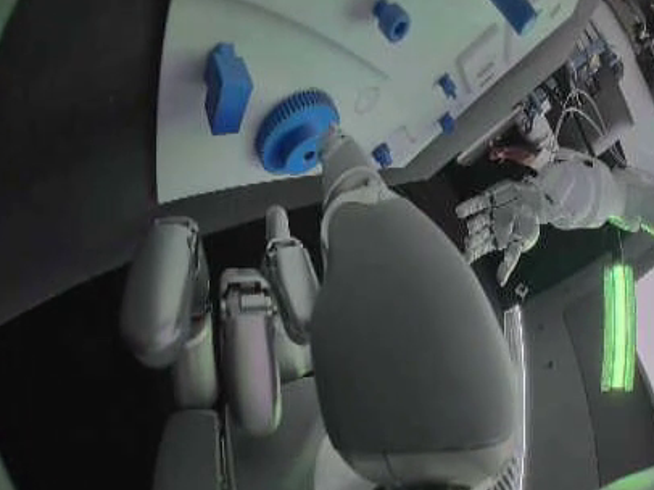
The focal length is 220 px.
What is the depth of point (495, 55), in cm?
16.9
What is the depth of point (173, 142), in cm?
9.3
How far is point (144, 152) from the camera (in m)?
0.09
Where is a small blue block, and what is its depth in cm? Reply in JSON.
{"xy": [226, 87], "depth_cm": 6.4}
